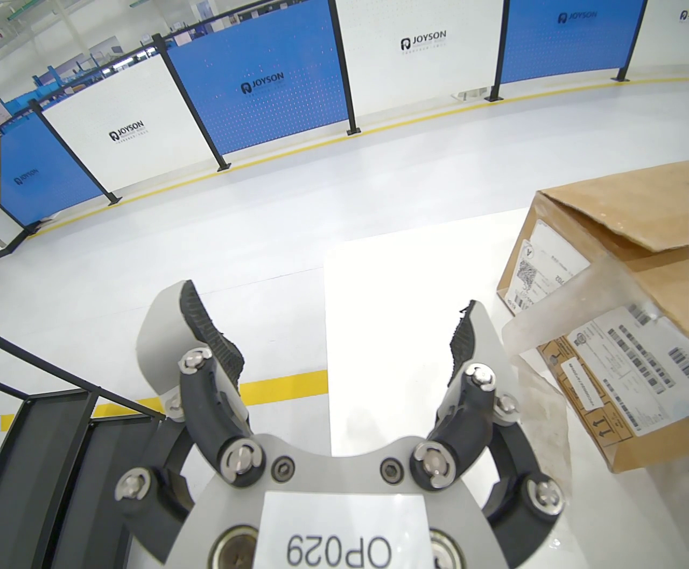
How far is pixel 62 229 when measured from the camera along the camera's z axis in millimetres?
2590

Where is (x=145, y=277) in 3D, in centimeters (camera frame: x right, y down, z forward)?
(-128.7, -9.3, 171.5)

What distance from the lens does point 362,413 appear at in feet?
0.989

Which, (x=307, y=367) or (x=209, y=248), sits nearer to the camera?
(x=307, y=367)

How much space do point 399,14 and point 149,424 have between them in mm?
3202

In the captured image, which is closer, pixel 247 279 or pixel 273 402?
pixel 273 402

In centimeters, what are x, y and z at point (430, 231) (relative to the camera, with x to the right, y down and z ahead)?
(17.7, -10.7, 46.7)

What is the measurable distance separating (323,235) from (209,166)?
196.9cm

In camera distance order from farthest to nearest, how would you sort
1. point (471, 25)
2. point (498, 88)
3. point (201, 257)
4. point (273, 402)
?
point (498, 88) → point (471, 25) → point (201, 257) → point (273, 402)

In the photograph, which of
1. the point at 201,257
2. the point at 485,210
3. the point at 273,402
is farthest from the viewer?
the point at 201,257

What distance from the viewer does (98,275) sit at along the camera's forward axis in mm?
1863

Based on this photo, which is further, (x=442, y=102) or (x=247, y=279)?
(x=442, y=102)

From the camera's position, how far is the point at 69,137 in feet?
7.549

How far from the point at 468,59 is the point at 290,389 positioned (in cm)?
310.2

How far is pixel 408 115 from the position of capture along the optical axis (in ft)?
8.424

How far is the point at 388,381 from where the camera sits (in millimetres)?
319

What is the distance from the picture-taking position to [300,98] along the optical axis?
2328mm

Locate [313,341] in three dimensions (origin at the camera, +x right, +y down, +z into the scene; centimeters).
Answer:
(-9.2, 22.9, 116.3)

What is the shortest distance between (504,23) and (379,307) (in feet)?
10.464

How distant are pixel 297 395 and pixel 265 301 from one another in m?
0.538

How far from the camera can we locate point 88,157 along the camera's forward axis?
245.8cm

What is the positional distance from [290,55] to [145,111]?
143.9cm

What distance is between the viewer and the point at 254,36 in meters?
1.979
